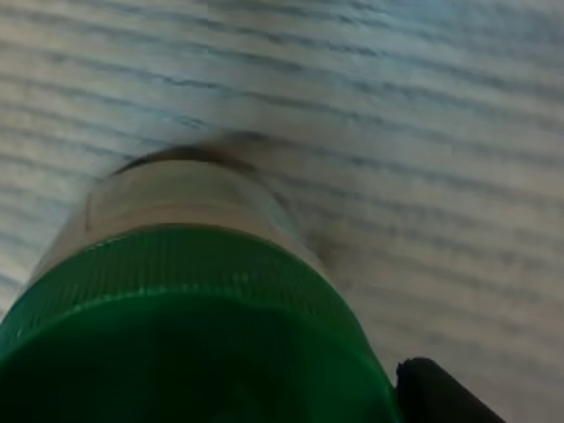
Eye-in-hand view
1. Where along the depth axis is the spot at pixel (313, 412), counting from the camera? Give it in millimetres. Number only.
85
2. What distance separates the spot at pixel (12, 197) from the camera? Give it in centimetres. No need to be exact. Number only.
16
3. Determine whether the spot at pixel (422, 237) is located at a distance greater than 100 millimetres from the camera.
Yes
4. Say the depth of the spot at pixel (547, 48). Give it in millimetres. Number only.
154
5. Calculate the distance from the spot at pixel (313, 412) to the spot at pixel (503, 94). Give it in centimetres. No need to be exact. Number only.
10
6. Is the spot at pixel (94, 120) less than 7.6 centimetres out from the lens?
No
